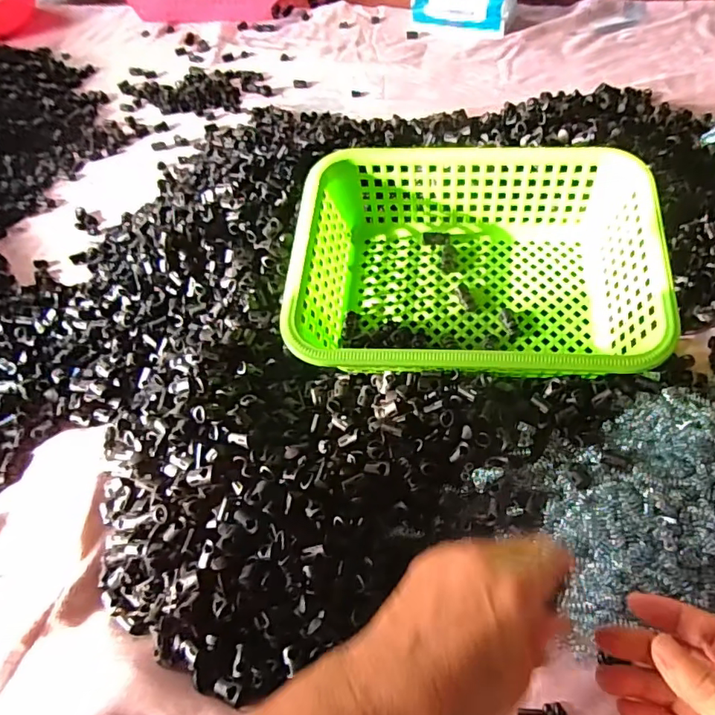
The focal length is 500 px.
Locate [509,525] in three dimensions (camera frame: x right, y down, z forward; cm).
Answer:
(11.5, 12.6, 35.8)

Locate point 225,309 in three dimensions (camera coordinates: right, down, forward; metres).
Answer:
(-0.121, -0.043, 0.497)

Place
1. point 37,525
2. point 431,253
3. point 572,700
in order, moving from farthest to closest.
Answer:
point 431,253
point 37,525
point 572,700

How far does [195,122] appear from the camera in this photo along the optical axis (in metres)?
0.81

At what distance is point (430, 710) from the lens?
0.656 ft

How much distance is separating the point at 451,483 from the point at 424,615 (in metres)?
0.16

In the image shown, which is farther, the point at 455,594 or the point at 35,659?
the point at 35,659

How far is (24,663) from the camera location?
35.6 centimetres

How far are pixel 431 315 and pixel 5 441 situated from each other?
0.40 m

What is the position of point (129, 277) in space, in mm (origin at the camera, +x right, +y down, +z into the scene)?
(-227, -78, 549)

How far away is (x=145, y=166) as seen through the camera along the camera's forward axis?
758 mm

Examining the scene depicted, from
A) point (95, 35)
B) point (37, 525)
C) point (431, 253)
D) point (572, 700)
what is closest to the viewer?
point (572, 700)

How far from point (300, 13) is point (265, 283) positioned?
744mm

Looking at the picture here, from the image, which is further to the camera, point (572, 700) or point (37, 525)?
point (37, 525)

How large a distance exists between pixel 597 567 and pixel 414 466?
148 millimetres

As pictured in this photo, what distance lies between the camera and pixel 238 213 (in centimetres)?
52.4

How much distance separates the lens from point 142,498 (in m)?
0.40

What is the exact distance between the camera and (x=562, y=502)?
353 millimetres

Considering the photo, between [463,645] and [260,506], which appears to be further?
[260,506]

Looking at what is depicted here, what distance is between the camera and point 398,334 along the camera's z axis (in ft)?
1.51

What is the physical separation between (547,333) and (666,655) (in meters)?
0.28

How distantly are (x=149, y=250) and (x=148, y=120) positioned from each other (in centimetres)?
40.3

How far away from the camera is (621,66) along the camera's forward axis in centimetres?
75.5
